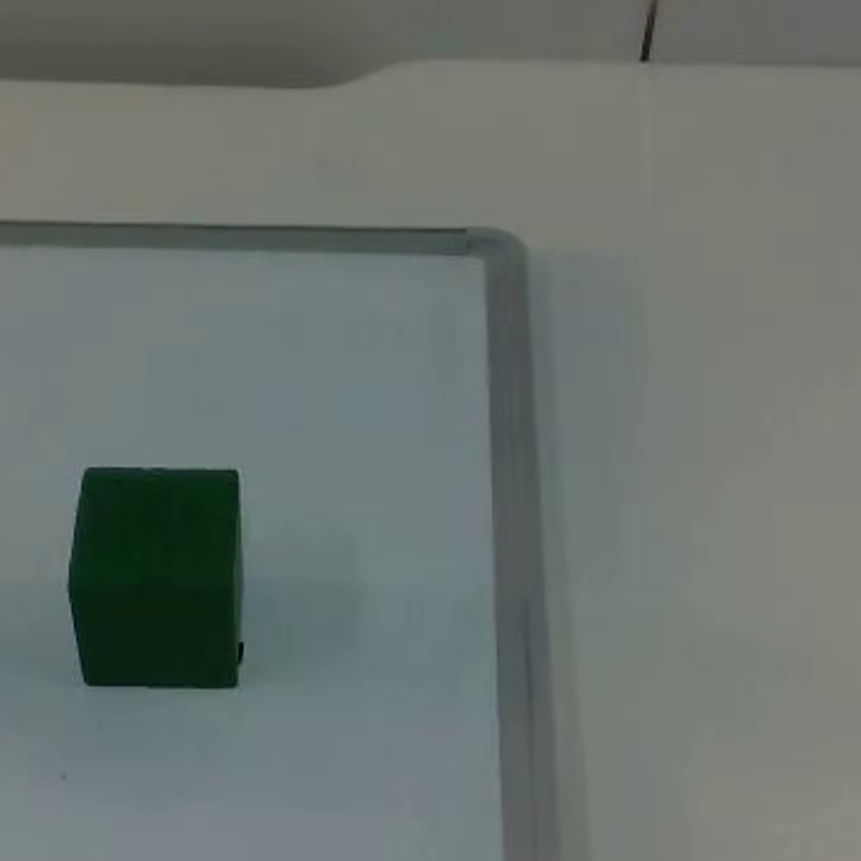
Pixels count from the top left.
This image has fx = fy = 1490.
> how far away is the green cube located at (158, 547) from the camera in this shot
I need it in m.
0.436
> What's the minimum gripper opening that fits around the green cube located at (158, 547) (m)?
0.049
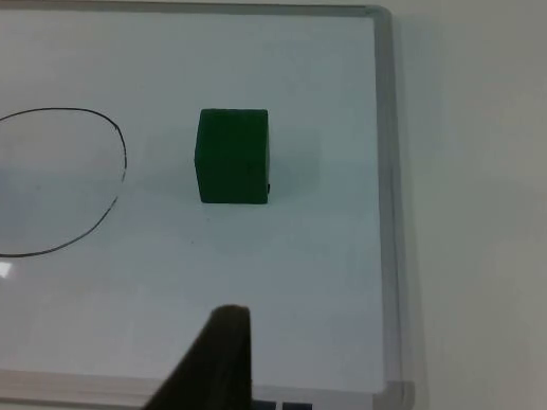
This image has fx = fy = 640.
> how far away is the whiteboard located at (115, 304) from the camera in this shot
I need it in m.
0.421
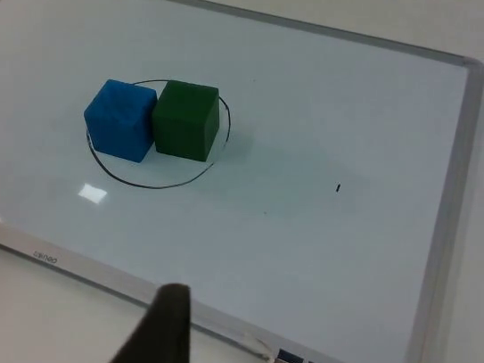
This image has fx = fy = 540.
> how far away is the blue cube located at (118, 115) from the camera in this shot
I need it in m.
0.471
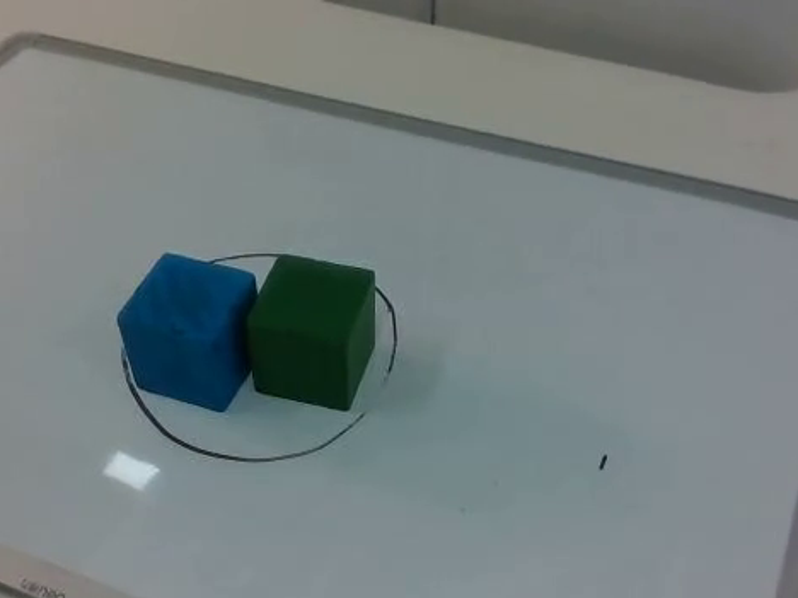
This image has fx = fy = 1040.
> how far away is the whiteboard located at (560, 498) from the camera in this shot
I need it in m.
0.462
